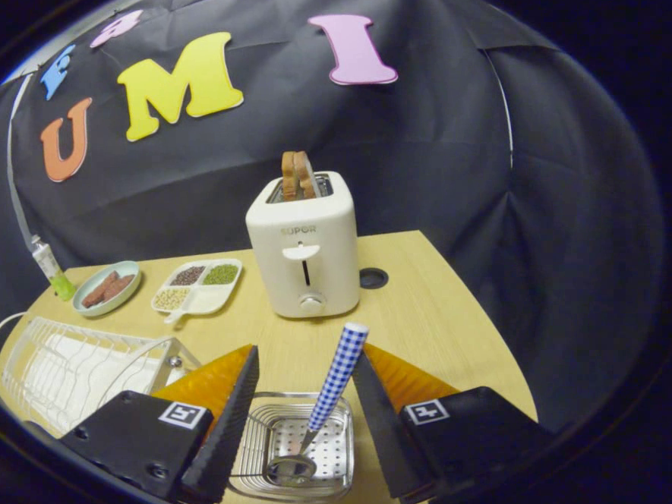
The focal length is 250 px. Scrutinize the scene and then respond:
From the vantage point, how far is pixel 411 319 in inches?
11.79

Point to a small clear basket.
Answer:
(253, 448)

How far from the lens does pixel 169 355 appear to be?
0.172 metres

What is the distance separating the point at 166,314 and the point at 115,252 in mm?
467

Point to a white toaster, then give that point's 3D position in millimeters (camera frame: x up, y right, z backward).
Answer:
[305,254], at (-3, -30, -239)

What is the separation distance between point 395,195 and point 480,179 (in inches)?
10.37

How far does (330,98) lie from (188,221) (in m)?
0.482

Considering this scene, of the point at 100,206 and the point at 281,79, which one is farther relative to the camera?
the point at 100,206

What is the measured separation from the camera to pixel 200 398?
76 mm

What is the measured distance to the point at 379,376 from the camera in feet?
0.343

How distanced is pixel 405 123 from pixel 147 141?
2.082 feet

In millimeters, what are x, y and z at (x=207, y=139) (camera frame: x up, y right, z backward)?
(300, -283, -445)

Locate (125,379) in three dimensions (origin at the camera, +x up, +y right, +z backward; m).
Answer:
(-0.197, -0.268, -0.182)

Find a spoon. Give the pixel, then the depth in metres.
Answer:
[336, 376], 0.119 metres

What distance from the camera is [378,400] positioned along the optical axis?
89 millimetres

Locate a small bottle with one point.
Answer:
(53, 269)

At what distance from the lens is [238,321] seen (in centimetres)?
31.2

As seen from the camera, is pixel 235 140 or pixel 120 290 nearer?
pixel 120 290

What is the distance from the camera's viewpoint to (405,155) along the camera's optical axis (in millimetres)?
518

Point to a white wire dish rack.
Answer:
[62, 368]

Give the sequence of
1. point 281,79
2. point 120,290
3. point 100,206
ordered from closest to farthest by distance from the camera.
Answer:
point 120,290, point 281,79, point 100,206

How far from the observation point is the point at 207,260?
1.469ft
